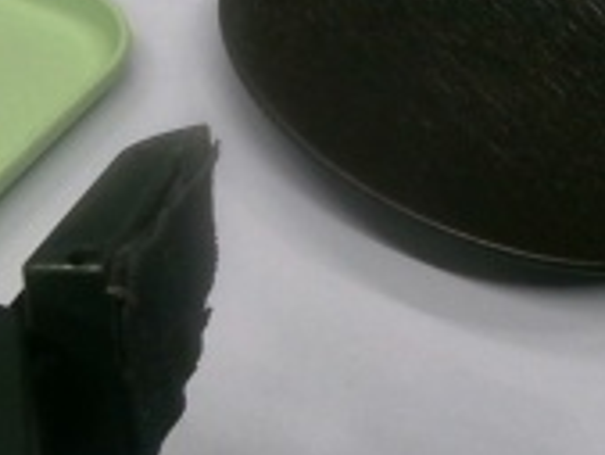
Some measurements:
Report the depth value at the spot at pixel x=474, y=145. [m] The camera is 0.251 metres from the spot at pixel x=474, y=145.
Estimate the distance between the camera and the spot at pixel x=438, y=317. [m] Around 0.217 metres.
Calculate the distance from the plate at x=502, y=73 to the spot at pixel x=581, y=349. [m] About 0.111 metres apart.
